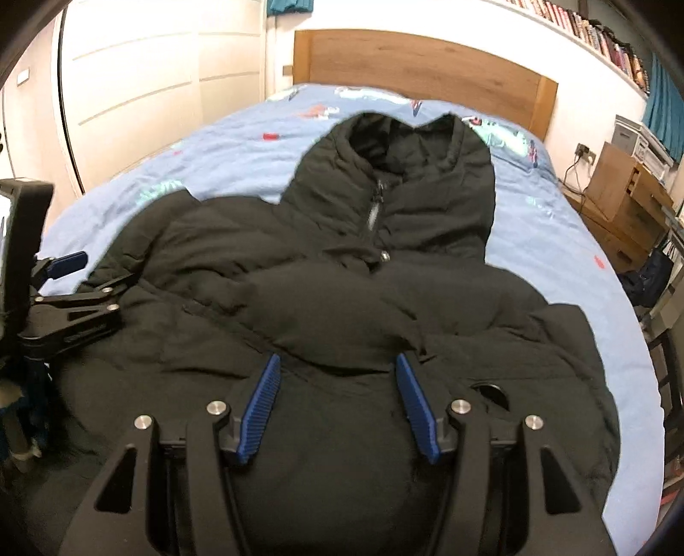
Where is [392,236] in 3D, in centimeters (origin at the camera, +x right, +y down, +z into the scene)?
(5.5, -5.3, 25.7)

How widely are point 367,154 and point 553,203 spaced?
1.917 feet

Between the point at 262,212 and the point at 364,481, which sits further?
the point at 262,212

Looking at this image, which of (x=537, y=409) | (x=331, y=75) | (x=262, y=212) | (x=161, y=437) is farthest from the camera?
(x=331, y=75)

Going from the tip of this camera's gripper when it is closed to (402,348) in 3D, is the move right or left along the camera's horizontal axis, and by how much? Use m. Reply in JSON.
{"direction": "right", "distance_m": 0.032}

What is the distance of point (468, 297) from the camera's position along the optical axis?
199mm

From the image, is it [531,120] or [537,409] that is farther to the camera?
[531,120]

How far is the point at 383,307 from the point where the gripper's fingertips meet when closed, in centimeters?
3.6

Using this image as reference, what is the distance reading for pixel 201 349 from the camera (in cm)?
12.4

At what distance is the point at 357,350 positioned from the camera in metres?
0.126

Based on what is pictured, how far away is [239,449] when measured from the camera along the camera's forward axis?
61mm

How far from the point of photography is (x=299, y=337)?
0.128 meters

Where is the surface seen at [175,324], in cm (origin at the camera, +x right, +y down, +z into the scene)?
(-9.7, 2.2, 13.5)

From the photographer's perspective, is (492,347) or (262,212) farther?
(262,212)

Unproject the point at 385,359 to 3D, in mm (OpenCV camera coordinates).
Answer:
(24, 35, 125)

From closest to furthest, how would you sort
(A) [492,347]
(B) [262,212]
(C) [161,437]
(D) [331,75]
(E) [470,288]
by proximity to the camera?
(C) [161,437] → (A) [492,347] → (E) [470,288] → (B) [262,212] → (D) [331,75]

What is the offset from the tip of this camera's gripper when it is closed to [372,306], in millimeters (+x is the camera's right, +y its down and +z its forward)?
(17, -27, 6)

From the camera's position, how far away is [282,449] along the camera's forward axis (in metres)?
0.086

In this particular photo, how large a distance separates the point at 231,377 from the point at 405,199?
23.5 cm

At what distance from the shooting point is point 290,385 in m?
0.116

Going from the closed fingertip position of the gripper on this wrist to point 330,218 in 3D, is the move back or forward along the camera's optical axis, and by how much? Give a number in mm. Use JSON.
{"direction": "forward", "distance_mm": 141}

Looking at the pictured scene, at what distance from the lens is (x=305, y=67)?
1.190m

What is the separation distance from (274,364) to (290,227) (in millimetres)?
164

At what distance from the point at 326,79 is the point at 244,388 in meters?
1.724

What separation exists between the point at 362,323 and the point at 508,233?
14.41 inches

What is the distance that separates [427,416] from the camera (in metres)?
0.072

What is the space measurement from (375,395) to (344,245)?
158mm
